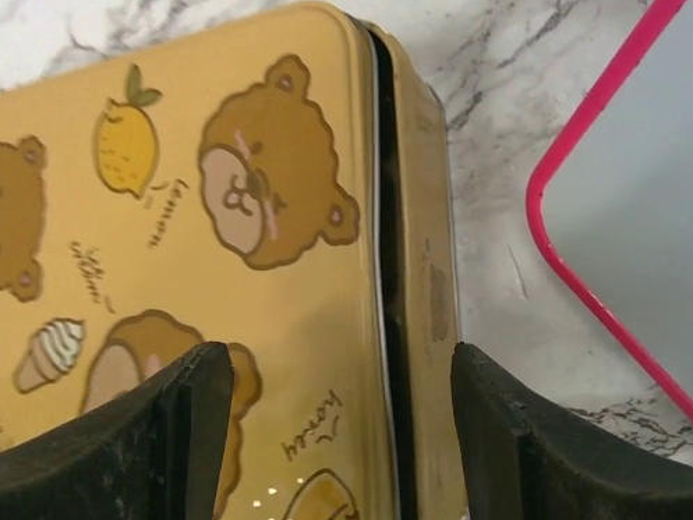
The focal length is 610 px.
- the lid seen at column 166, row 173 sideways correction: 5.8 cm to the left
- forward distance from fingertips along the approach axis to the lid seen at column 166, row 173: 7.2 cm
